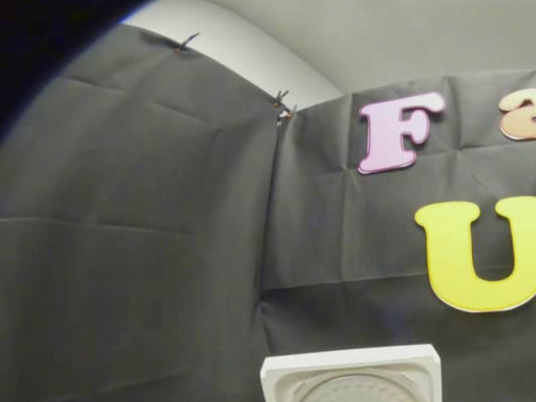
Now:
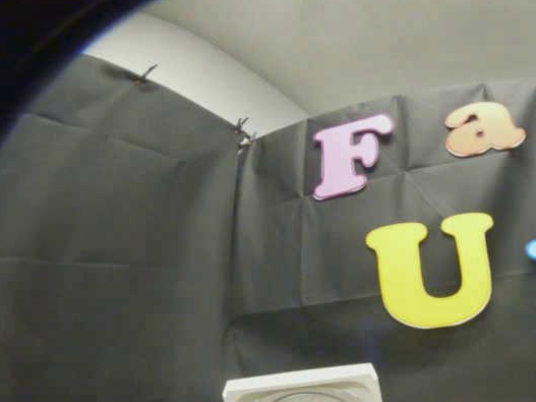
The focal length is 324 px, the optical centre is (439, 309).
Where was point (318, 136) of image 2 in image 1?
[365, 111]
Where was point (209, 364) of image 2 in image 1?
[236, 340]
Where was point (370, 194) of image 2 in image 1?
[420, 171]
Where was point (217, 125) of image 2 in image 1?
[256, 96]
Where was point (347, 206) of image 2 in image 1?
[394, 181]
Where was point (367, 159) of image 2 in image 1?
[417, 135]
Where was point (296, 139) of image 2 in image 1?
[340, 113]
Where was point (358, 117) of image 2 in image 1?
[407, 94]
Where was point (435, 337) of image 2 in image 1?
[481, 322]
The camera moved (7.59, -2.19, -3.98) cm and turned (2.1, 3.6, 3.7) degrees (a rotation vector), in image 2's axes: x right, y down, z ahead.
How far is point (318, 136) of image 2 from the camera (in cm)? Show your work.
Same point in image 1: (365, 111)
Lens distortion: too large to triangulate
Depth by eye ≈ 100.3 cm
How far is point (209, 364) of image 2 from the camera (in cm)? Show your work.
Same point in image 1: (236, 340)
Lens distortion: too large to triangulate
Depth by eye ≈ 81.6 cm
